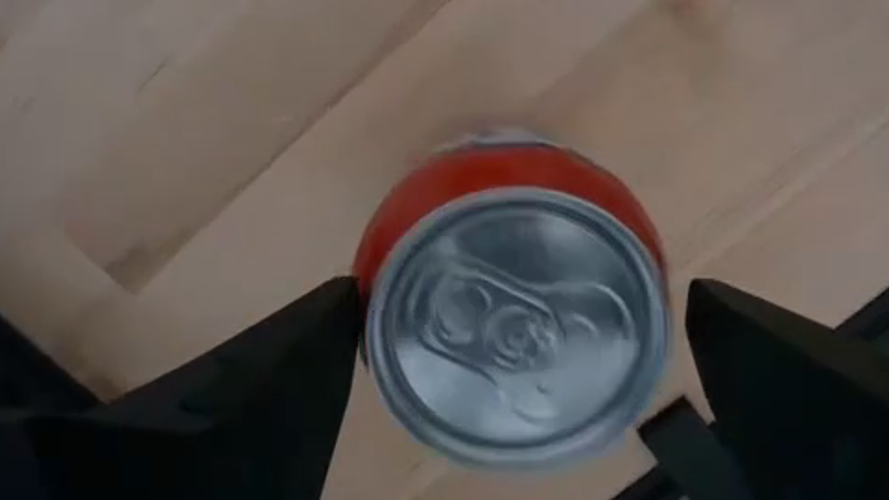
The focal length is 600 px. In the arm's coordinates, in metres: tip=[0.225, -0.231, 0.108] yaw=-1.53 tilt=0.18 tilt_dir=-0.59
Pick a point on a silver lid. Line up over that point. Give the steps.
Silver lid: at (517, 312)
Where the gripper would land: (536, 309)
Gap right in the picture ≈ -0.006 m
Gap up in the picture ≈ 0.004 m
Picture right, in the arm's axes = (cos(yaw), sin(yaw)) = (cos(-1.53), sin(-1.53)) = (0.041, -0.999)
Picture up, in the arm's axes = (-sin(yaw), cos(yaw)) = (0.999, 0.041)
Move = gap right × picture right + gap up × picture up = -0.006 × (0.041, -0.999) + 0.004 × (0.999, 0.041) = (0.004, 0.006) m
Goal = tip + move = (0.225, -0.231) + (0.004, 0.006) = (0.229, -0.225) m
Length of the move = √(0.004² + 0.006²) = 0.007 m
Lined up already (within 0.02 m)? 0.007 < 0.02, so yes
